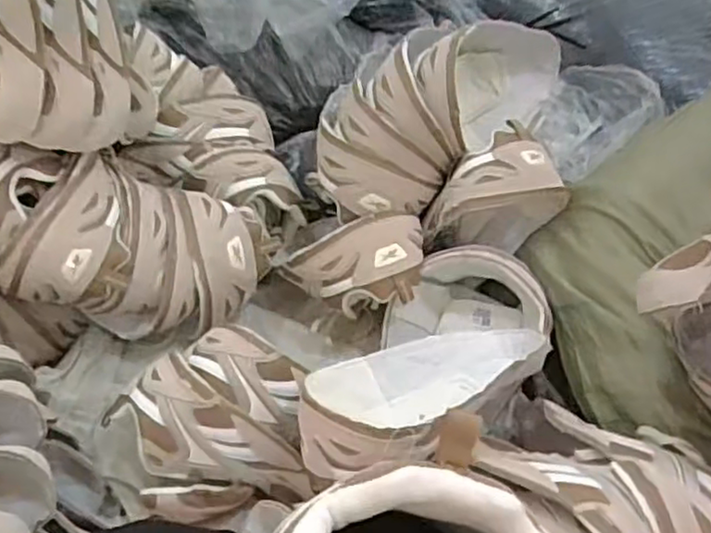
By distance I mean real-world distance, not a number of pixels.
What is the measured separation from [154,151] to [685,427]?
0.651 m

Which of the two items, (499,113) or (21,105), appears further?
(499,113)

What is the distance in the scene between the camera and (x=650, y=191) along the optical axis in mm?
729

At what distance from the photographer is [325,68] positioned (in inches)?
38.68

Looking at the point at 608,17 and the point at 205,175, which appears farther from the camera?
the point at 608,17

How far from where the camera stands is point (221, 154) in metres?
0.807

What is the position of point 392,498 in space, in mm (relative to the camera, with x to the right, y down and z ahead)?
(16, 100, 290)

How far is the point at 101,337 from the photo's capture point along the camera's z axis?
0.814 meters

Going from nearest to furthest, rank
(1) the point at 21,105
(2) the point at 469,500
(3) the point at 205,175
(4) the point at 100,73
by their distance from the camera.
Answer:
(2) the point at 469,500, (1) the point at 21,105, (4) the point at 100,73, (3) the point at 205,175

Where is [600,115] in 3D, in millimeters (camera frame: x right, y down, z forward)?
(323, -200, 887)

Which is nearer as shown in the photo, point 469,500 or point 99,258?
point 469,500

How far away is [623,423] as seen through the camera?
0.642 m

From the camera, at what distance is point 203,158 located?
31.83 inches

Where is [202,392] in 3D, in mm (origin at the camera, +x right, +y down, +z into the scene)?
(-143, 118, 632)

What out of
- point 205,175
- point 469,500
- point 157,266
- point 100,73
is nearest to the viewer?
point 469,500

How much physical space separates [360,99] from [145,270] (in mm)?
298

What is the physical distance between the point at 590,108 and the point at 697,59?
0.187 metres

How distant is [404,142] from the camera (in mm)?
739

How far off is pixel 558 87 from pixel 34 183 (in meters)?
0.674

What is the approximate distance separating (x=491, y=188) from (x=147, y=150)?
41.5 centimetres

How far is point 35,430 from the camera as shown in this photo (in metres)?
0.572

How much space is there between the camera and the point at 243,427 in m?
0.638

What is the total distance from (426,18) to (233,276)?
0.557 m
